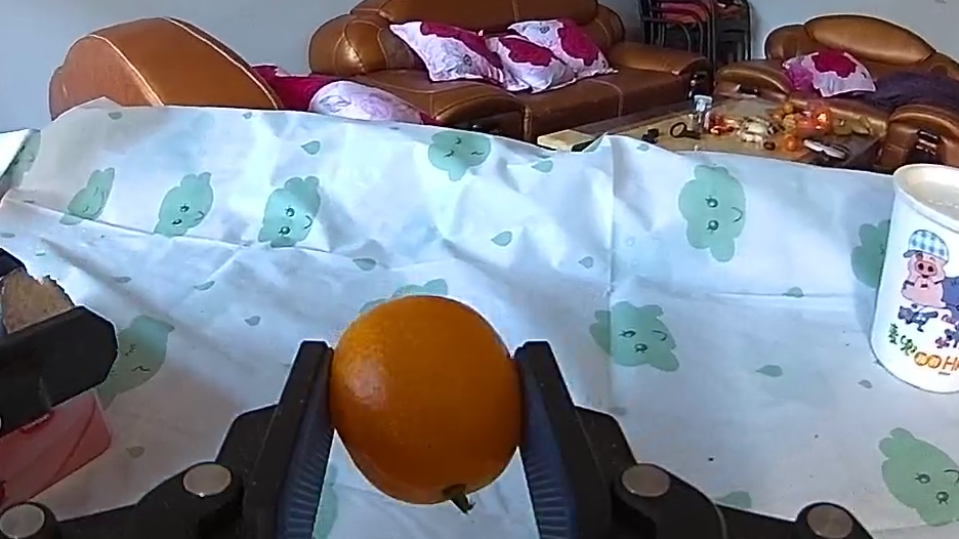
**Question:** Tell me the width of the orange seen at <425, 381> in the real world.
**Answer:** 34 millimetres.

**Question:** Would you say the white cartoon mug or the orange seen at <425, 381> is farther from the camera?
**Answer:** The white cartoon mug.

